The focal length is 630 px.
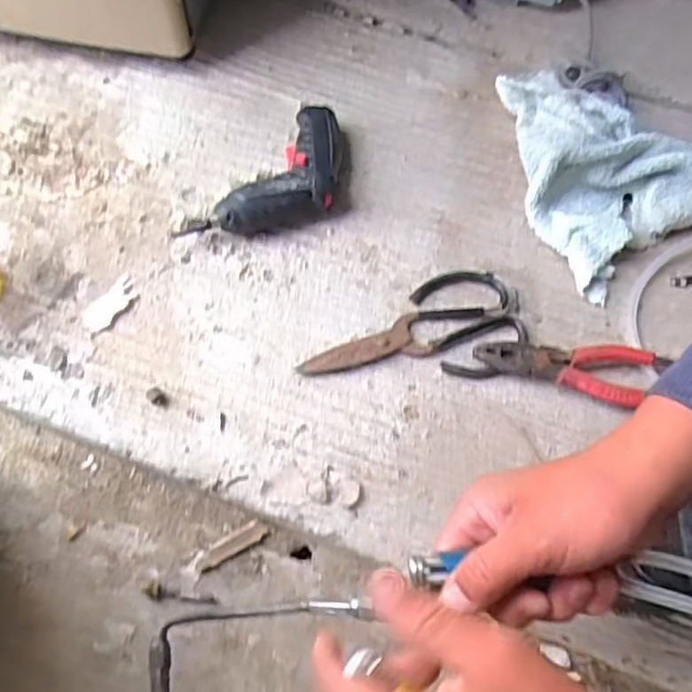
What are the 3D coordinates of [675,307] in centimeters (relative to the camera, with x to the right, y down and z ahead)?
(31.5, -3.7, 60.4)

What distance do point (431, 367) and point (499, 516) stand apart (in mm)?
224

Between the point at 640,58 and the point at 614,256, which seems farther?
the point at 640,58

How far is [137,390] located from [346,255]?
0.757ft

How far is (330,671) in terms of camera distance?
0.30 metres

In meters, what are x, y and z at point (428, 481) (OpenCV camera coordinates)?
(0.068, 0.111, 0.517)

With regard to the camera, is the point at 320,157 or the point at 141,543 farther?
the point at 320,157

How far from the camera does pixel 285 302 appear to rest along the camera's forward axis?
23.01 inches

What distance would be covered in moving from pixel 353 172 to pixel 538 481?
1.357ft

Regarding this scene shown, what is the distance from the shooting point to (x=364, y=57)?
74.2 cm

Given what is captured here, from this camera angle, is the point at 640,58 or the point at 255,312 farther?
the point at 640,58

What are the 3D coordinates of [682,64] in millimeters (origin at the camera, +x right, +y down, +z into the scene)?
(394, -330, 740)

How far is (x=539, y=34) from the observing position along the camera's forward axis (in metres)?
0.75

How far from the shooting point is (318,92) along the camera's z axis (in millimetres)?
720

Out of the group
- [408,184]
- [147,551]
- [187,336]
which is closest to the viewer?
[147,551]

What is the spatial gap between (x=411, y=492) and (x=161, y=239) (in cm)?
33.6

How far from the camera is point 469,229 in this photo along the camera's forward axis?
24.93 inches

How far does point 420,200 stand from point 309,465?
11.87 inches

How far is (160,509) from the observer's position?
0.52 meters

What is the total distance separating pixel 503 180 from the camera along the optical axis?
67.2 centimetres

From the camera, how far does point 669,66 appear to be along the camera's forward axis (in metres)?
0.74

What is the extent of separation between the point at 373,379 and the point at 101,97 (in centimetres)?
44.3

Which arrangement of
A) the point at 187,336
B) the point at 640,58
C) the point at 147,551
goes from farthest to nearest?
the point at 640,58, the point at 187,336, the point at 147,551
